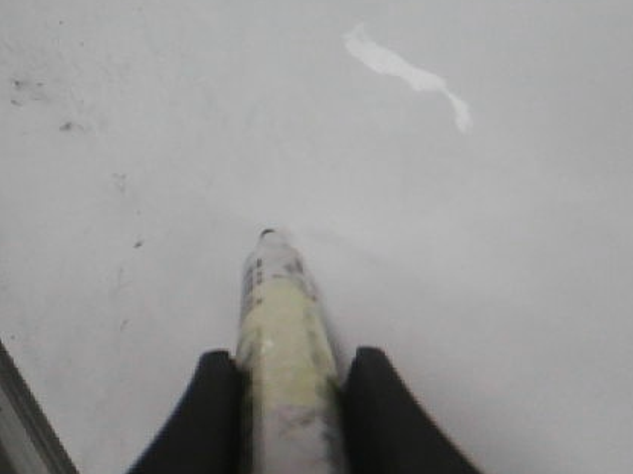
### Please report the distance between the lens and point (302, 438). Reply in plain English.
8.2 centimetres, roughly.

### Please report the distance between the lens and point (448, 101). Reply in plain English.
16.7 centimetres, roughly.

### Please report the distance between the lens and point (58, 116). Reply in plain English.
24.4 centimetres, roughly.

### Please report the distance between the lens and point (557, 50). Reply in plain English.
15.5 centimetres, roughly.

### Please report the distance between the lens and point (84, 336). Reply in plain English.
22.9 centimetres, roughly.

